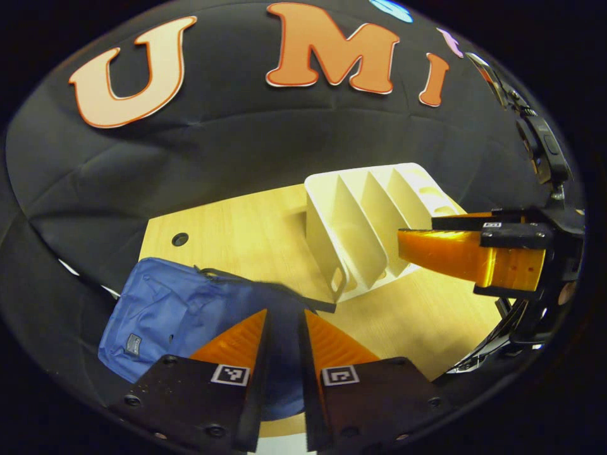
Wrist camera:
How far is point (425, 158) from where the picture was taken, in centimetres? 78.4
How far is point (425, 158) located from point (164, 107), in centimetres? 101.4
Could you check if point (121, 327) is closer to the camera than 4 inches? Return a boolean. false
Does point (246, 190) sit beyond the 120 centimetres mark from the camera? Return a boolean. false
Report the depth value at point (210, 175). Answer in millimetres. 545
